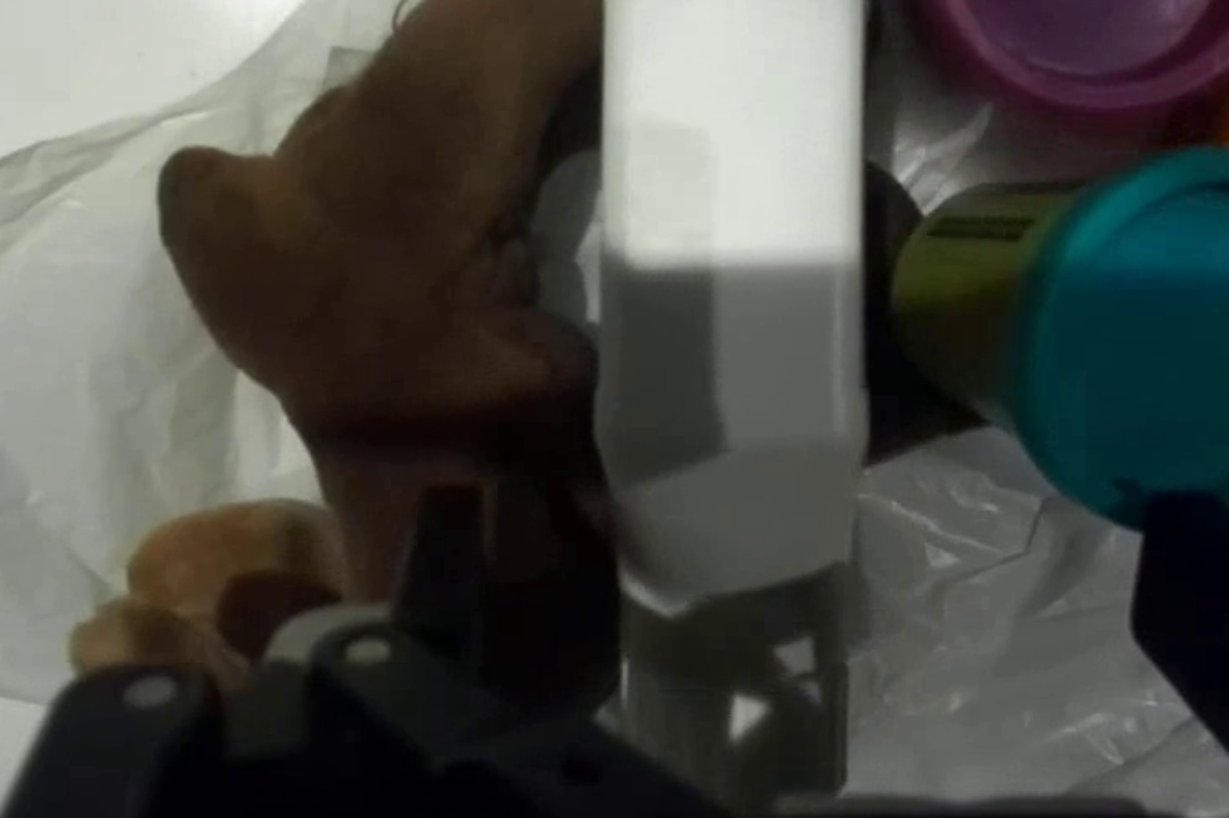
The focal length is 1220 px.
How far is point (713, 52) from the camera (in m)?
0.146
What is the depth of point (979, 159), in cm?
22.1
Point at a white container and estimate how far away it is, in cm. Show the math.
Pixel: (730, 408)
Opposite edges: (603, 256), (860, 257)
Size in pixels = sqrt((860 - 603)^2 + (257 - 256)^2) = 257 px
Real size ≈ 3.1 cm
Depth = focal length * real size / size in pixels = 1220 * 3.1 / 257 = 14.7 cm
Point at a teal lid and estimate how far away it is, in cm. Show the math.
Pixel: (1198, 336)
Opposite edges: (1196, 149), (1196, 489)
Size in pixels = 489 - 149 = 340 px
Real size ≈ 4.2 cm
Depth = focal length * real size / size in pixels = 1220 * 4.2 / 340 = 15.1 cm
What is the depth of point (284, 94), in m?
0.230
